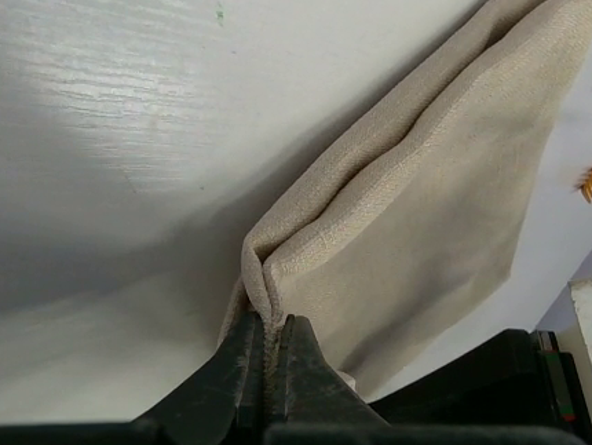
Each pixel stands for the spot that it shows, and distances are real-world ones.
Now find how far the point at (438, 139) is from the point at (573, 102). -> about 17.4 centimeters
Can you tell how far the point at (573, 102) is from the camera? -> about 31.4 centimeters
How much larger is the depth of the point at (421, 368) than that of the point at (438, 139)? -> about 23.9 centimeters
How far is the point at (15, 48) from where the picture was taken? -> about 9.4 centimeters
What distance separates the point at (460, 387) from the camera? -> about 24.0 centimeters
